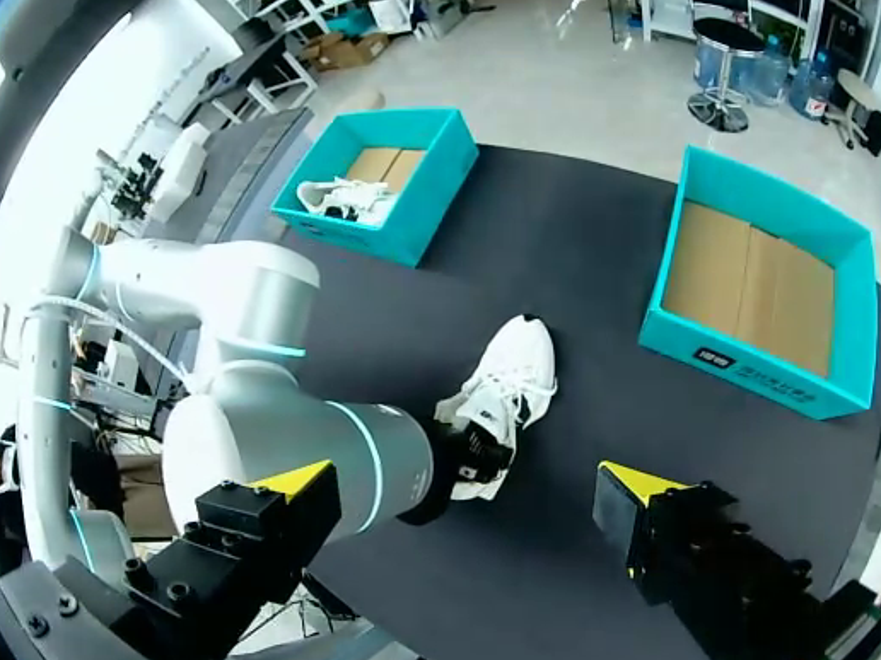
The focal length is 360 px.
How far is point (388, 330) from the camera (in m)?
0.654
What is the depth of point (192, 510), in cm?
12.6
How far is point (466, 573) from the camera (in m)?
0.484
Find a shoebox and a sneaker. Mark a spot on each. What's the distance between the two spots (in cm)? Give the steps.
Shoebox: pixel (364, 138), depth: about 80.6 cm
Sneaker: pixel (507, 391), depth: about 47.6 cm
Gap in the image plane: about 67.5 cm
Depth gap = 80.6 - 47.6 = 33.0 cm
Distance = sqrt(gap in the image plane^2 + depth gap^2) = sqrt(67.5^2 + 33.0^2) = 75.1 cm
